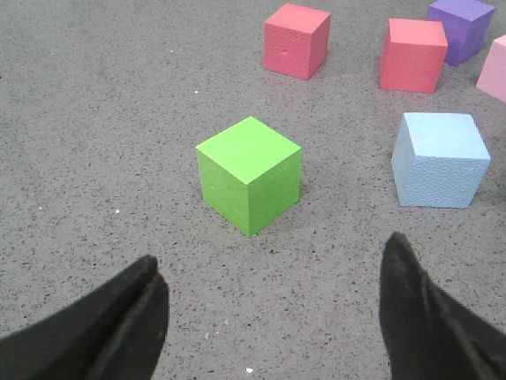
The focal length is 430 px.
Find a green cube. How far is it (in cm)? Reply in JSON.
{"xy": [250, 163], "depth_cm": 32.5}
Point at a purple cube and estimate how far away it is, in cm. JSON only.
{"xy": [465, 18], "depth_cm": 51.7}
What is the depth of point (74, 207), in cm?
37.4
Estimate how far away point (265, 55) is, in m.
0.527
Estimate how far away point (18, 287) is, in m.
0.318
